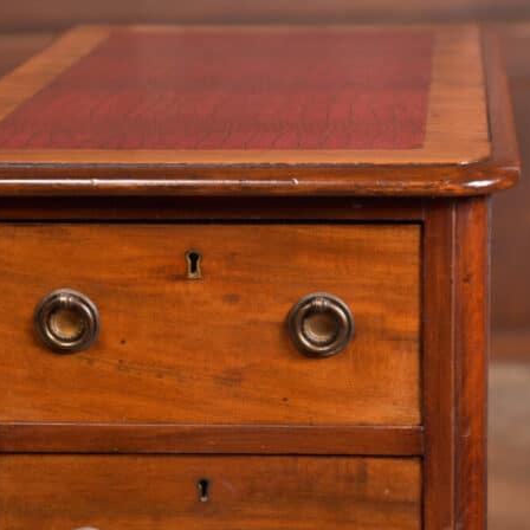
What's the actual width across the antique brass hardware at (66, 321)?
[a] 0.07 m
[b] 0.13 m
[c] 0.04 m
c
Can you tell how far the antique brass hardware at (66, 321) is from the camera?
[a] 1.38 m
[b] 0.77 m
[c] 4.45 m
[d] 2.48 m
a
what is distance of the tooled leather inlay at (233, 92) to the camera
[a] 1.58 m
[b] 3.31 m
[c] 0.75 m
a
